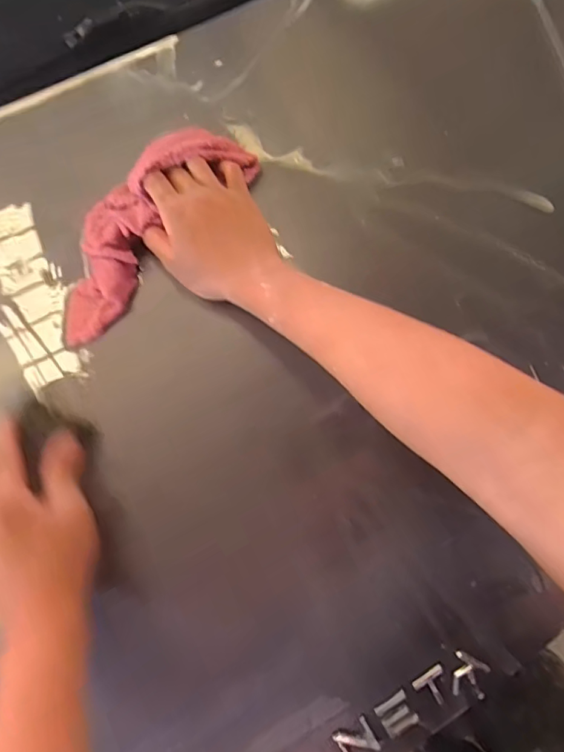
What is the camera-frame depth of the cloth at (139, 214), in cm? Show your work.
Edges: (251, 152), (64, 345)
True span across the view ≈ 26.4 cm
Span in pixels = √((251 − 64)² + (345 − 152)²) = 269 px
Focal length ≈ 480 px
Depth = focal length × true span / span in pixels = 480 × 26.4 / 269 = 47.1 cm
